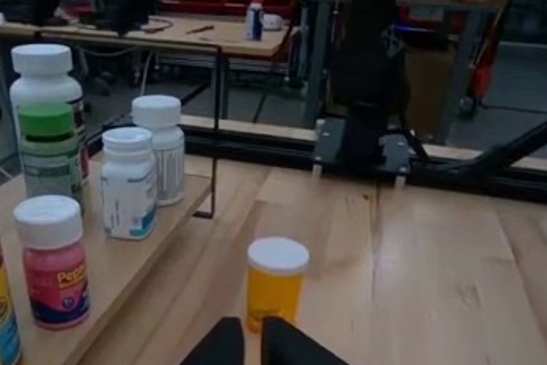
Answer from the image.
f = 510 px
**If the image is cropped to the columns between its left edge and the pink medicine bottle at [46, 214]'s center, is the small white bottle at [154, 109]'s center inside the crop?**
No.

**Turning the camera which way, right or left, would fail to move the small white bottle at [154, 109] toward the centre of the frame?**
Right.

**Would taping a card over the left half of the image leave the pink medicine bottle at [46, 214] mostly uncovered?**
No.

